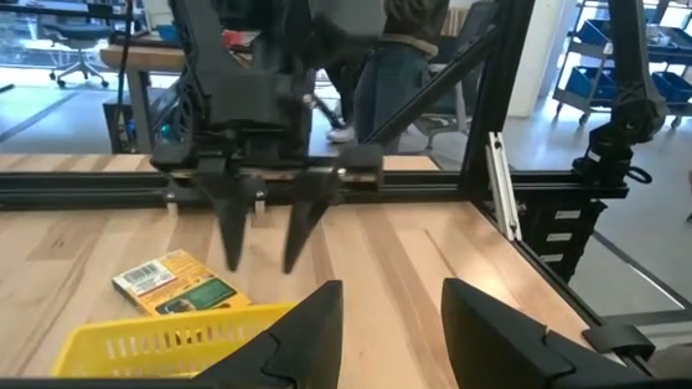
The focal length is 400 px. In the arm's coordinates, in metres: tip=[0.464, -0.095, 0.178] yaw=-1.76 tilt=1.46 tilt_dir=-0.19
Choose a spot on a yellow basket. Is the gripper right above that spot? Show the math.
Yellow basket: pixel (166, 346)
Spot straight below the gripper: below the picture
Error right in the picture: about -0.136 m
Error up in the picture: about 0.120 m
Picture right, in the arm's axes = (cos(yaw), sin(yaw)) = (cos(-1.76), sin(-1.76)) = (-0.188, -0.982)
Picture up, in the arm's axes = (-sin(yaw), cos(yaw)) = (0.982, -0.188)
Move = error right * picture right + error up * picture up = -0.136 * (-0.188, -0.982) + 0.120 * (0.982, -0.188) = (0.143, 0.111) m
Target = tip + move = (0.464, -0.095) + (0.143, 0.111) = (0.607, 0.016) m
Length of the move = sqrt(0.143^2 + 0.111^2) = 0.181 m
Lined up (within 0.02 m)? 0.181 >= 0.02, so no
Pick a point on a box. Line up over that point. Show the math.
Box: pixel (169, 285)
Spot straight below the gripper: below the picture
Error right in the picture: about -0.180 m
Error up in the picture: about 0.218 m
Picture right, in the arm's axes = (cos(yaw), sin(yaw)) = (cos(-1.76), sin(-1.76)) = (-0.188, -0.982)
Picture up, in the arm's axes = (-sin(yaw), cos(yaw)) = (0.982, -0.188)
Move = error right * picture right + error up * picture up = -0.180 * (-0.188, -0.982) + 0.218 * (0.982, -0.188) = (0.248, 0.136) m
Target = tip + move = (0.464, -0.095) + (0.248, 0.136) = (0.712, 0.041) m
Length of the move = sqrt(0.248^2 + 0.136^2) = 0.283 m
Lined up to begin with (within 0.02 m)? 0.283 >= 0.02, so no
